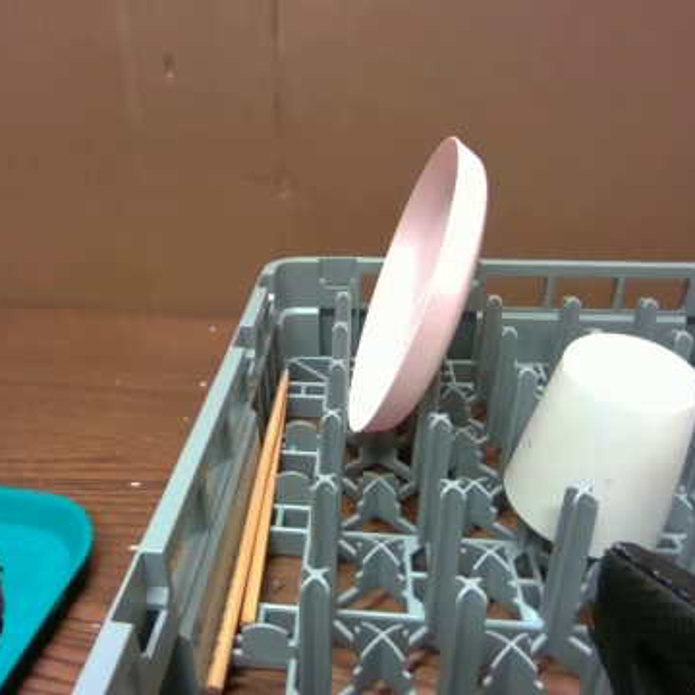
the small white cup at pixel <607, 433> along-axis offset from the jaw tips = 0.151m
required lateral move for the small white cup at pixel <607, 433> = right
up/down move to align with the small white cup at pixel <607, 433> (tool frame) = 0.071m down
